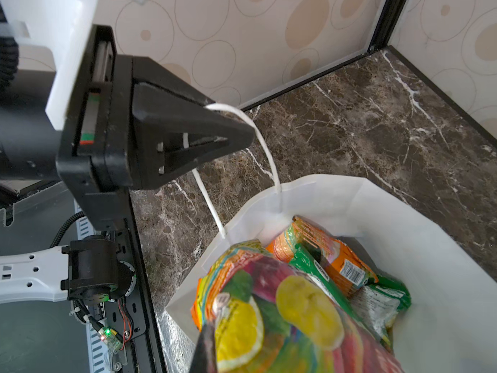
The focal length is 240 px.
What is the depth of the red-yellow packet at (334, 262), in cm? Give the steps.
True size ≈ 11.8 cm
Edges: (281, 233), (367, 281)
Apparent size = √((367 - 281)² + (281 - 233)²) = 98 px
Depth = focal length × true size / apparent size = 240 × 11.8 / 98 = 28.9 cm
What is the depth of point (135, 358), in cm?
42.3
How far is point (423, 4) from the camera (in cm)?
51.6
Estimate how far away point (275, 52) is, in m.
0.57
